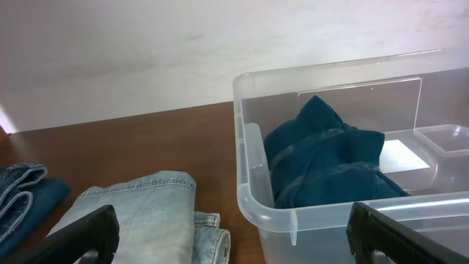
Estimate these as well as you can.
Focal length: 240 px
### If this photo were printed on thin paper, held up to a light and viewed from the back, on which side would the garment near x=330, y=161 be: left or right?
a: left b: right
a: left

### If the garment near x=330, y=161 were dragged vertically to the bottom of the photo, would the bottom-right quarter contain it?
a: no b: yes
b: yes

